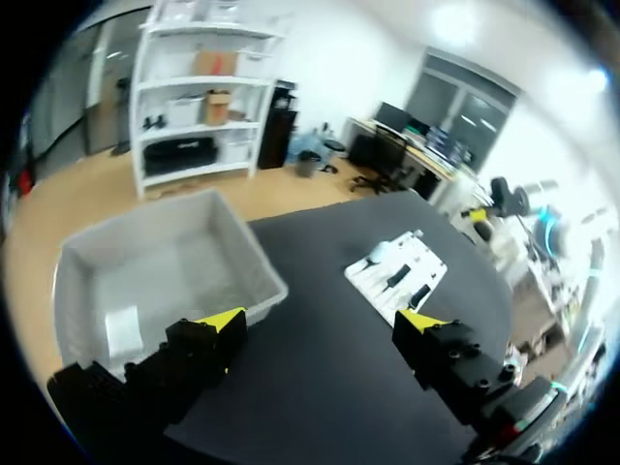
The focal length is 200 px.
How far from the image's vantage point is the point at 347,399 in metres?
0.20

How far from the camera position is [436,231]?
649mm

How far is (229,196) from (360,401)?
1.71 meters

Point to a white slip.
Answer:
(123,330)

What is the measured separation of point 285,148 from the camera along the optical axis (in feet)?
6.83

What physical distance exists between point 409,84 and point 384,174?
2.04 metres

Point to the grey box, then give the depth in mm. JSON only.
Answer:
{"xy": [263, 274], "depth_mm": 251}

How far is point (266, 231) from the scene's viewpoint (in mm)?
393

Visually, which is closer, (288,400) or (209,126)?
(288,400)

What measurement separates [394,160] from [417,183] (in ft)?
1.80

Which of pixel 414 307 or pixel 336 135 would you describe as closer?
pixel 414 307

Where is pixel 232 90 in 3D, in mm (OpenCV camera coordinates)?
(-820, -1394, 1444)

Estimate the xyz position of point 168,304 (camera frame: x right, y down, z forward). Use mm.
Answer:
(-224, 100, 229)

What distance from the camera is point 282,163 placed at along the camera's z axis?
2.19 metres

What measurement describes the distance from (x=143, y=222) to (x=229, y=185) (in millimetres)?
1607

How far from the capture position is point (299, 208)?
68.40 inches

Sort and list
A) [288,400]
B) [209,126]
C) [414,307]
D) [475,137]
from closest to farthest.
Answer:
[288,400]
[414,307]
[209,126]
[475,137]

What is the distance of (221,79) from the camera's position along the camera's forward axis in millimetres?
1095

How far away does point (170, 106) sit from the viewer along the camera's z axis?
39.48 inches
